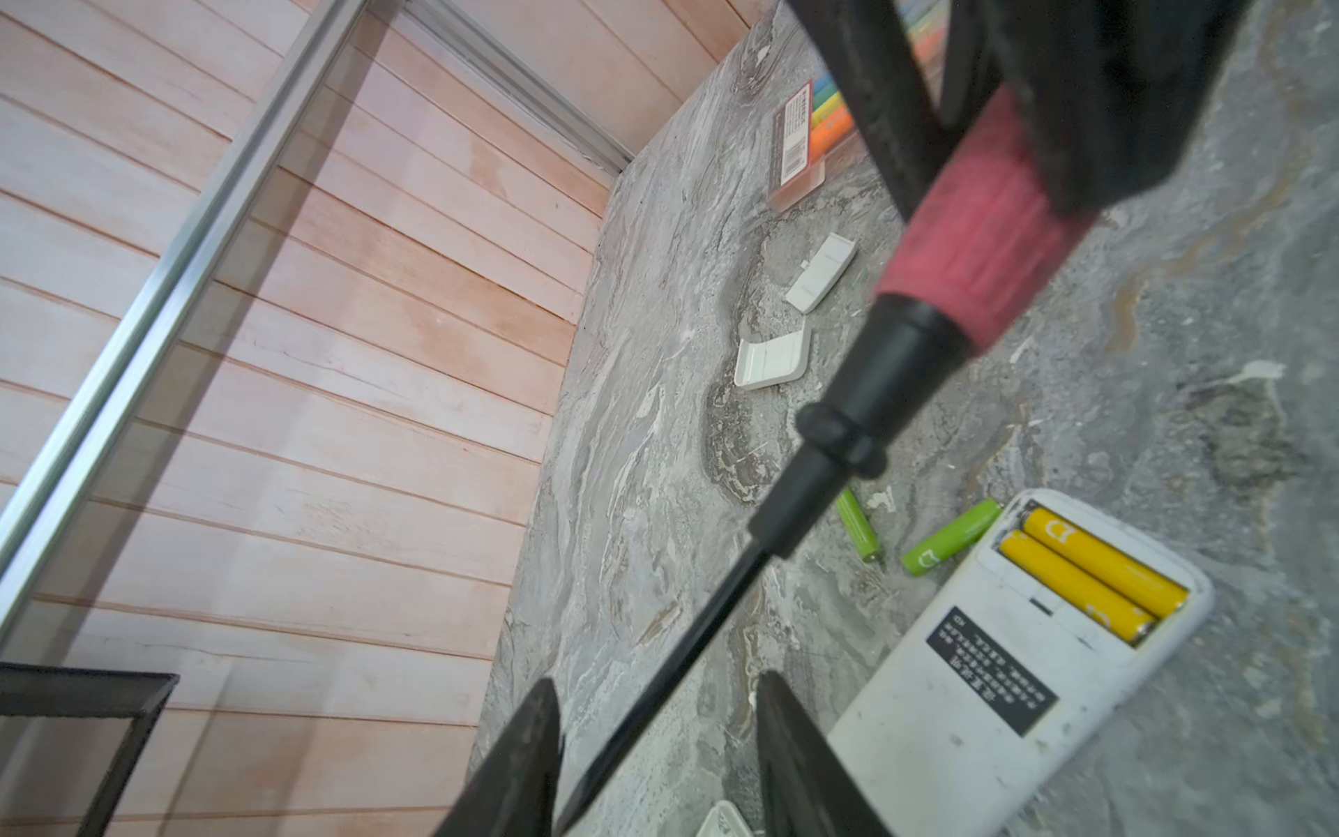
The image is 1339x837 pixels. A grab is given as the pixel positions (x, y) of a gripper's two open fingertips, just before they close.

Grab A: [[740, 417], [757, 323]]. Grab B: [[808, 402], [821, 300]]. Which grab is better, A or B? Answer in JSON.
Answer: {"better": "A", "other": "slips"}

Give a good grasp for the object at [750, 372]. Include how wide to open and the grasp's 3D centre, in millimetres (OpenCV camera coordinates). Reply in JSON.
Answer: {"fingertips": [[773, 405], [779, 344]], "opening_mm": 42, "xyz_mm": [80, -35, 310]}

